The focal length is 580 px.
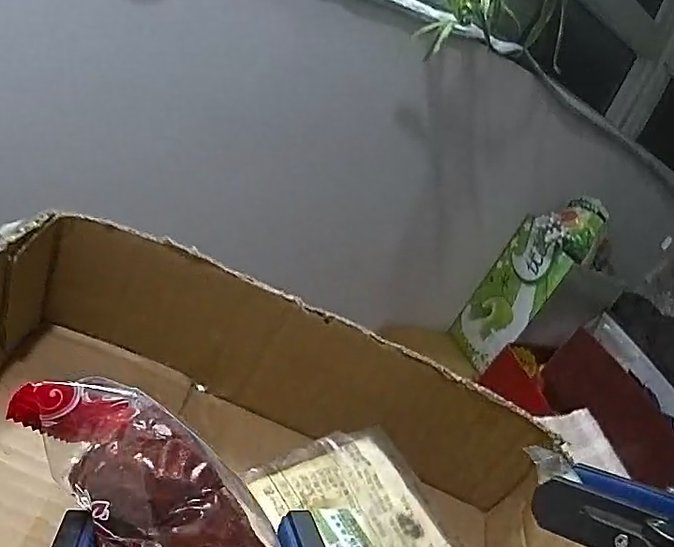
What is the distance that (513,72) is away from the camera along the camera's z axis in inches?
26.18

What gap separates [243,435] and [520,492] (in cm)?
14.0

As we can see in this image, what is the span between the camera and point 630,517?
0.159 metres

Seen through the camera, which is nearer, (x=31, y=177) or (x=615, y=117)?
(x=31, y=177)

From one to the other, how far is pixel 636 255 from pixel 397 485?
40.57 inches

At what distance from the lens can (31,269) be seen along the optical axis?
0.203m

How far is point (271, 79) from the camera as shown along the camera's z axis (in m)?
0.552

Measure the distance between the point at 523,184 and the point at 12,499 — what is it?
771 mm

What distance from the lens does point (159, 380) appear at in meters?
0.236

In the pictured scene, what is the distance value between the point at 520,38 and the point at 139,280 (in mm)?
587

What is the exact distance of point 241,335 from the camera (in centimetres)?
23.7

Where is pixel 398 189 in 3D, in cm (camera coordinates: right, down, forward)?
(7.9, -10.4, 71.1)

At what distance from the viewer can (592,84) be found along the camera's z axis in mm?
1797

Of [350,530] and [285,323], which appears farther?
[285,323]

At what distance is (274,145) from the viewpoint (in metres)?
0.599

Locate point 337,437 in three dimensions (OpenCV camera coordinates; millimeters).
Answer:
(1, 59, 205)

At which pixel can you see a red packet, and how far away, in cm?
(168,495), 10.4 cm

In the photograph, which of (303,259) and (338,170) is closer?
(338,170)
